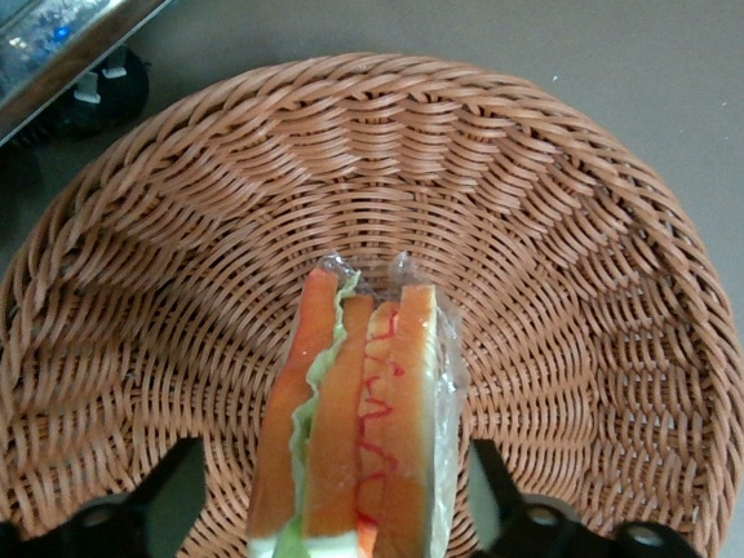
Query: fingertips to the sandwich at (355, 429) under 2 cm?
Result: No.
